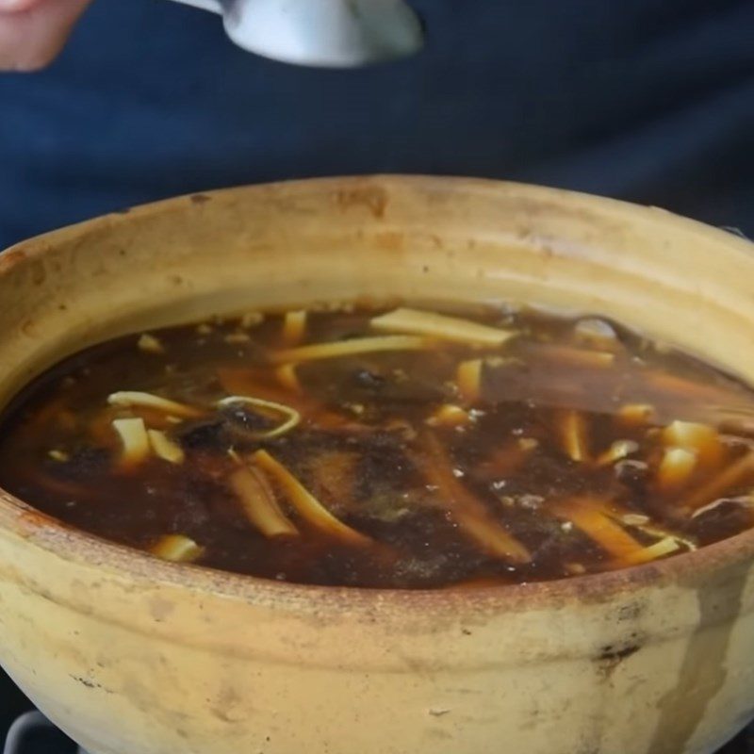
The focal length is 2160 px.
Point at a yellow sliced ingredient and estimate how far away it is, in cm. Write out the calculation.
Location: (352, 347)
Edges: (270, 356), (433, 341)
Apparent span = √((433 − 270)² + (356 − 341)²) = 164 px
Physical span ≈ 5.3 cm
Depth = focal length × physical span / apparent span = 2160 × 5.3 / 164 = 69.8 cm
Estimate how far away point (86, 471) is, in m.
0.625
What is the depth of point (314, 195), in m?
0.722
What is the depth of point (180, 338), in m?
0.704
